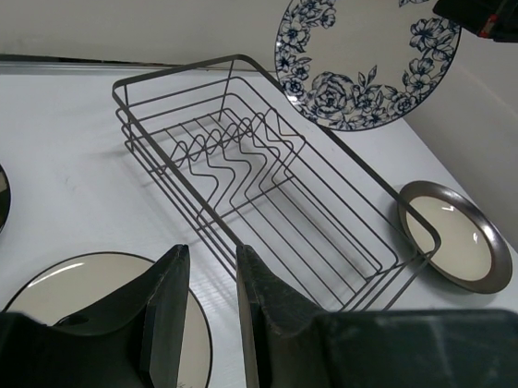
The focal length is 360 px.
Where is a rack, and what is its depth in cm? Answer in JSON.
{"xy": [215, 141], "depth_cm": 60.1}
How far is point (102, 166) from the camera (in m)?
0.497
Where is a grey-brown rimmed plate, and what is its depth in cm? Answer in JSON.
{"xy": [474, 257], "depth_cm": 61.3}
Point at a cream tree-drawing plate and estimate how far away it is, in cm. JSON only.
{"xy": [78, 282], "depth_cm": 39.2}
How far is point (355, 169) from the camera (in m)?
0.669
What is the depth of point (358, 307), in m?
0.492
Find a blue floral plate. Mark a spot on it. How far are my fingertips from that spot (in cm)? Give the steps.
Where the fingertips would meet: pixel (210, 250), depth ~ 14.9 cm
Blue floral plate: pixel (365, 51), depth ~ 43.9 cm
Forward = object depth - fingertip depth = 43.9 - 14.9 = 29.0 cm
Right of the fingertips ~ 17.7 cm
Down from the fingertips ~ -21.2 cm
Straight-line distance = sqrt(forward**2 + right**2 + down**2) = sqrt(29.0**2 + 17.7**2 + (-21.2)**2) = 40.0 cm
